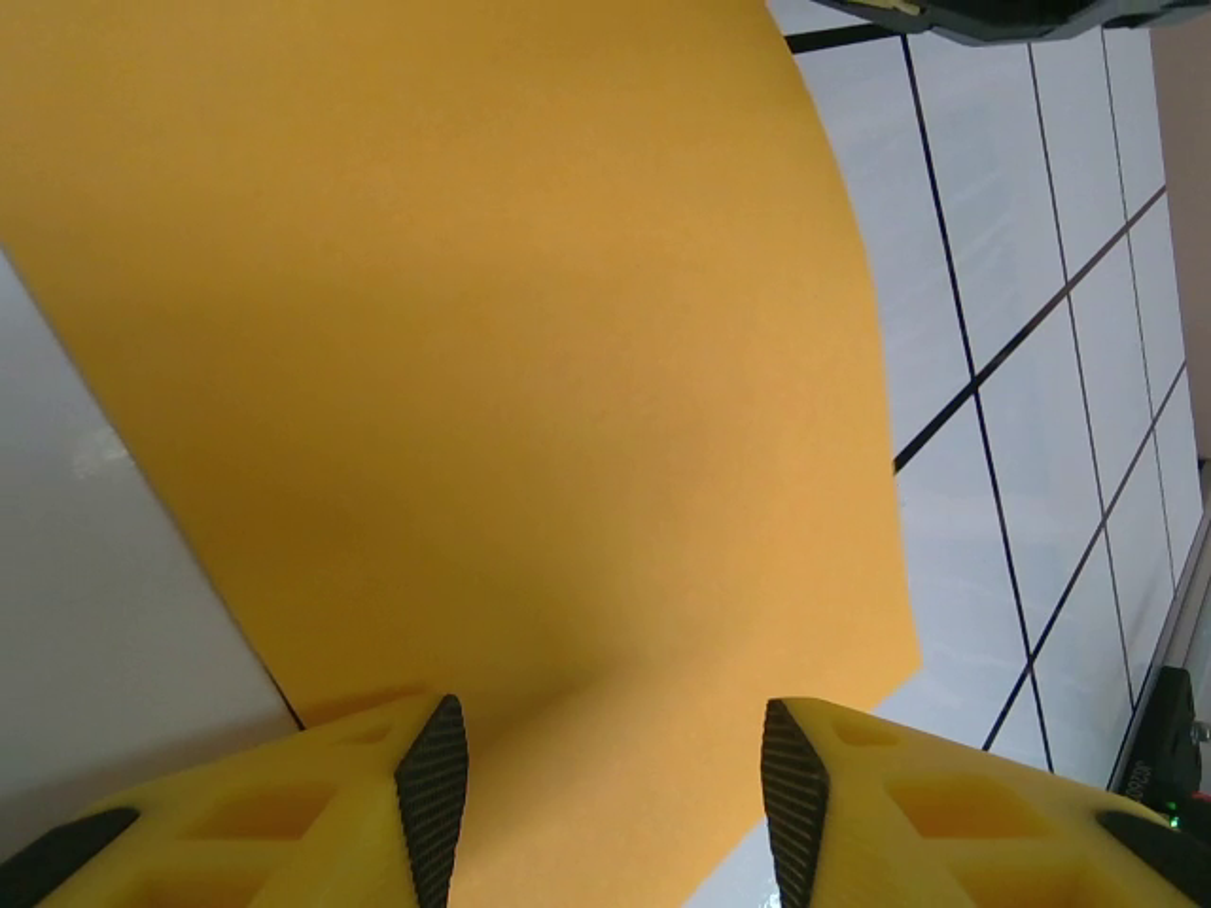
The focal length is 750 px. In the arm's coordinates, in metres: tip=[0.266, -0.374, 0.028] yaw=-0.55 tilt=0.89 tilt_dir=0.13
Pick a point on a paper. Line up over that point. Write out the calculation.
Paper: pixel (492, 377)
Spot straight below the gripper: (518, 700)
Error right in the image ≈ -0.006 m
Error up in the image ≈ 0.046 m
Image right, in the arm's axes = (cos(yaw), sin(yaw)) = (cos(-0.55), sin(-0.55)) = (0.853, -0.523)
Image up, in the arm's axes = (-sin(yaw), cos(yaw)) = (0.523, 0.853)
Move = error right · image right + error up · image up = -0.006 · (0.853, -0.523) + 0.046 · (0.523, 0.853) = (0.019, 0.042) m
Target = tip + move = (0.266, -0.374) + (0.019, 0.042) = (0.285, -0.332) m
Length of the move = √(0.019² + 0.042²) = 0.046 m
Lined up before the move (within 0.02 m)? 0.046 ≥ 0.02, so no
